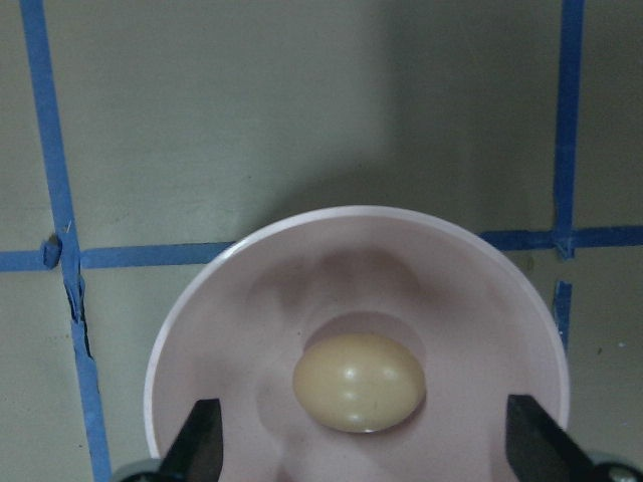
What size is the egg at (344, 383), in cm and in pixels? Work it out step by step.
True size ≈ 5.7 cm
Edges: (292, 383), (424, 383)
Apparent size = 424 - 292 = 132 px
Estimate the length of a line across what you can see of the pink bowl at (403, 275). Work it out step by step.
True size ≈ 13.8 cm
Edges: (155, 343), (561, 343)
Apparent size = 561 - 155 = 406 px
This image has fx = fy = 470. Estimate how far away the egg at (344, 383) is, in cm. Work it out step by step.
Distance = focal length × true size / apparent size = 470 × 5.7 / 132 = 20.3 cm
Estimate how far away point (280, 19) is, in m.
0.203
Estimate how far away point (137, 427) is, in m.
0.240
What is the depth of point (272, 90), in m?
0.209
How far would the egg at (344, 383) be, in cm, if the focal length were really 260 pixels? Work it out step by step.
Distance = focal length × true size / apparent size = 260 × 5.7 / 132 = 11.2 cm
